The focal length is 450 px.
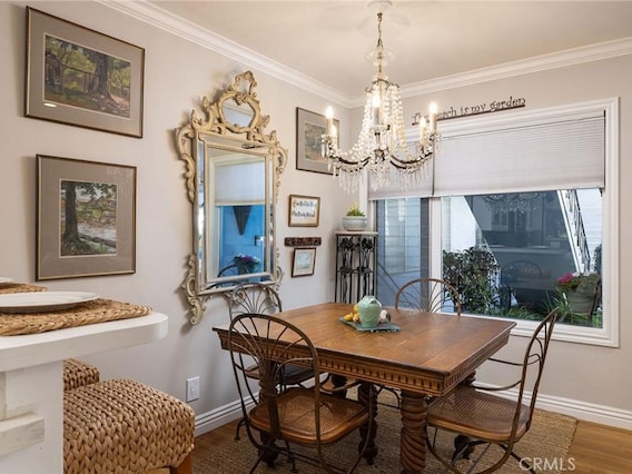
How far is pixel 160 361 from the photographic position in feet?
8.64

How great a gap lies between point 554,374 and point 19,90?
367 cm

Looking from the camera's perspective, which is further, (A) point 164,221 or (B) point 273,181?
(B) point 273,181

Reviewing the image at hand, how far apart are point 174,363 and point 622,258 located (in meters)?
2.96

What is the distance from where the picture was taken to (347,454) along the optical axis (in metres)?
2.59

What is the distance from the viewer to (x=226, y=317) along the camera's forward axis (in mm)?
3036

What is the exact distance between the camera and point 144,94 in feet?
8.31

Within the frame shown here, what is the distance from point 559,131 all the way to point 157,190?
9.17ft

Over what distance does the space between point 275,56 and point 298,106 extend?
1.68 ft

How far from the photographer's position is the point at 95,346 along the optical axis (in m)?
0.77

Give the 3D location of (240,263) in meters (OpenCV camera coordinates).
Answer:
(-0.52, 0.18, 3.12)

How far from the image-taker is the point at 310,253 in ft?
12.4

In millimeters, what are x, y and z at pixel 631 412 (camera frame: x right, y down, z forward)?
(2070, 1150, 2940)

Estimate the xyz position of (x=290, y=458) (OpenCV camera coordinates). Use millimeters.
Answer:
(-125, 1111, 2255)

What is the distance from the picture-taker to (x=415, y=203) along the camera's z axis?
4025mm

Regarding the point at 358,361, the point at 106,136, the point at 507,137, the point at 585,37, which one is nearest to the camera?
the point at 358,361

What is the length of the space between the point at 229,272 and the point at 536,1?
2401 millimetres

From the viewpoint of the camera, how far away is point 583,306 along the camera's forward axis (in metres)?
3.23

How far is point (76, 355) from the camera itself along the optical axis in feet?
2.46

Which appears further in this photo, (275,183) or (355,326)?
(275,183)

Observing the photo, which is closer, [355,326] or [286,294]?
[355,326]

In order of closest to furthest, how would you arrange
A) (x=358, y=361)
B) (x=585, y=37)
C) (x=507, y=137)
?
(x=358, y=361)
(x=585, y=37)
(x=507, y=137)

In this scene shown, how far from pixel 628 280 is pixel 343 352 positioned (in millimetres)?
2195
